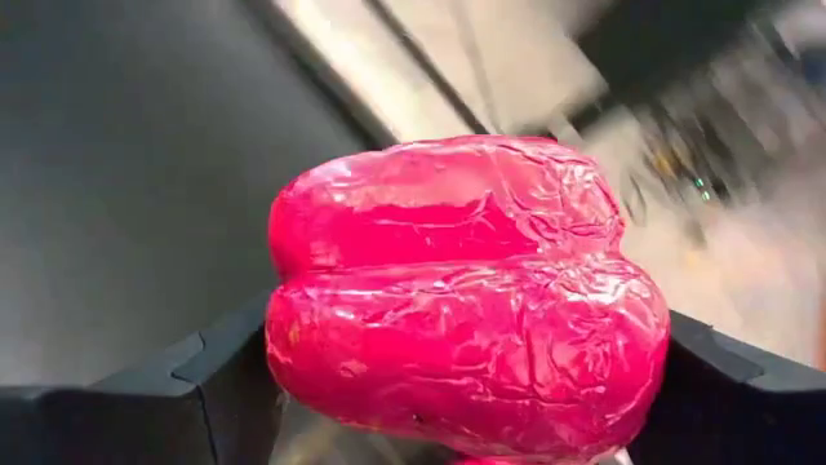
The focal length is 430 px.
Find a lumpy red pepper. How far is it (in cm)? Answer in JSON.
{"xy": [465, 310], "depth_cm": 6.7}
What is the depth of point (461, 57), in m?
1.894
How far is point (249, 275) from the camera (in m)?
0.297
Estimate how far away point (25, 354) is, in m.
0.227
